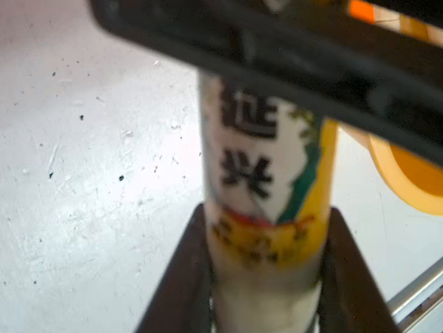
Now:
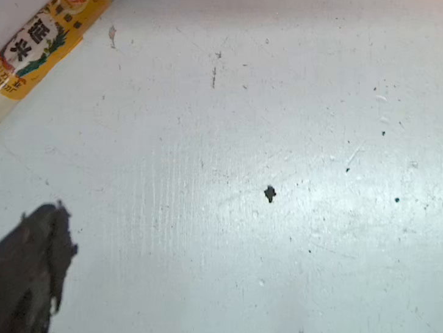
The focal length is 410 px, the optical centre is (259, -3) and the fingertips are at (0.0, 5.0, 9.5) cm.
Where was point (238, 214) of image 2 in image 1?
out of view
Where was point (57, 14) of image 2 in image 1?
out of view
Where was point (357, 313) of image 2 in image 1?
[116, 309]
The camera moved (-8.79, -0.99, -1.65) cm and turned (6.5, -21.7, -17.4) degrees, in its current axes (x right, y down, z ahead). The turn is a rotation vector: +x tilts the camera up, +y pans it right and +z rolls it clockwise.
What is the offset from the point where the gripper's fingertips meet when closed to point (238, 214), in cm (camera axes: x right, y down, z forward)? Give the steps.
Same point in image 1: out of view, so can't triangulate
Depth ≈ 21.3 cm
Right of the camera ≈ -1.1 cm
Down from the camera ≈ 10.6 cm
Offset = (right, down, depth) - fingertips = (-1.1, 10.6, 21.3) - (0.0, 5.0, 9.5) = (-1.1, 5.6, 11.8) cm
Between the fingers? no
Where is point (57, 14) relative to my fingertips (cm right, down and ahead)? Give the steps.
Same point in image 1: out of view, so can't triangulate
Depth ≈ 19.1 cm
Right of the camera = (x - centre x) × depth / focal length = (57 - 259) × 19.1 / 410 = -9.4 cm
Down from the camera = (y - centre y) × depth / focal length = (14 - (-3)) × 19.1 / 410 = 0.8 cm
Offset = (right, down, depth) - fingertips = (-9.4, 0.8, 19.1) - (0.0, 5.0, 9.5) = (-9.4, -4.2, 9.6) cm
Between the fingers? no
